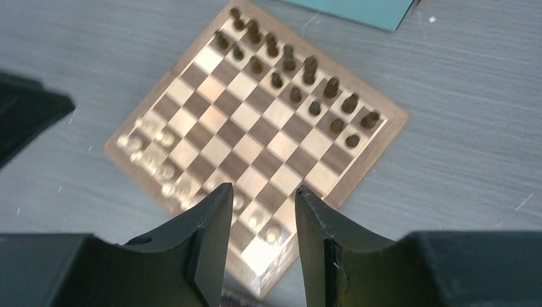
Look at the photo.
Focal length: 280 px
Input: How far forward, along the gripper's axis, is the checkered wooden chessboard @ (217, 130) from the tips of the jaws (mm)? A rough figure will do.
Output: Approximately 174mm.
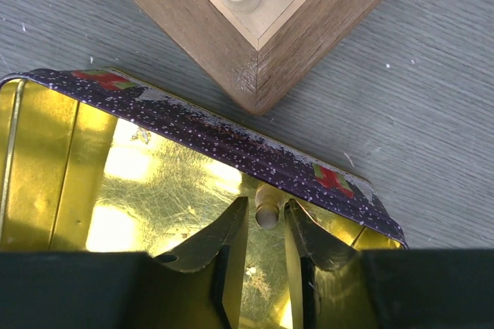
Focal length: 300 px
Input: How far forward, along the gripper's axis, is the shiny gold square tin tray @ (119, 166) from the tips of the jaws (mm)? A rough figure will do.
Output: Approximately 26mm.
